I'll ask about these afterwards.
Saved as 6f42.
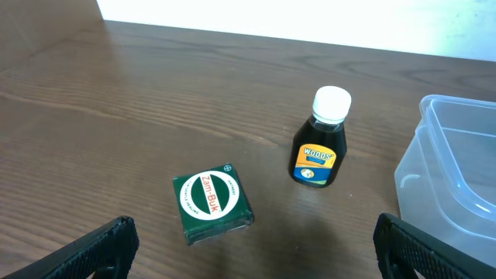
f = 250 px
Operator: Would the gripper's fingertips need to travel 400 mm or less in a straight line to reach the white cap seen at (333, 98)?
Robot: yes
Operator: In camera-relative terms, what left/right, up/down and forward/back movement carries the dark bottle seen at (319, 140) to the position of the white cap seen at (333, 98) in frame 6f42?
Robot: right 6 mm, up 36 mm, back 22 mm
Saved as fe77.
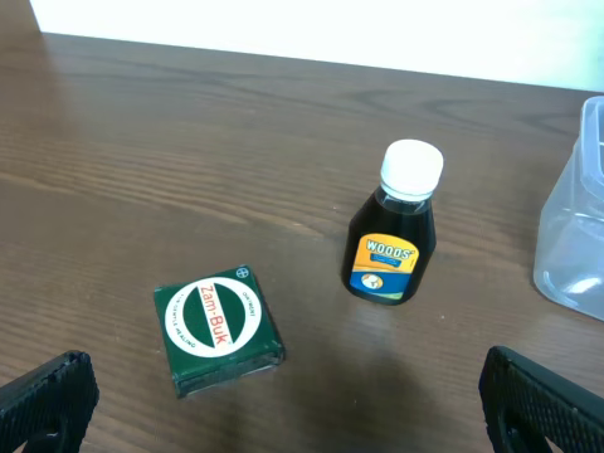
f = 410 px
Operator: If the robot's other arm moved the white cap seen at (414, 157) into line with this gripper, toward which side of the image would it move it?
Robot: left
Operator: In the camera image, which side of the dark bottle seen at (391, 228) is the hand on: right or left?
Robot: left
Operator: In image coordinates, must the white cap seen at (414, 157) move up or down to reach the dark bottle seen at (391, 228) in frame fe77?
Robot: down
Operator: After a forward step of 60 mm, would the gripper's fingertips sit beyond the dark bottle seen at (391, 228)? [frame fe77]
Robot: no
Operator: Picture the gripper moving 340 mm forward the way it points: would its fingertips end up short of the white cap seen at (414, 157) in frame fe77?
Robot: no
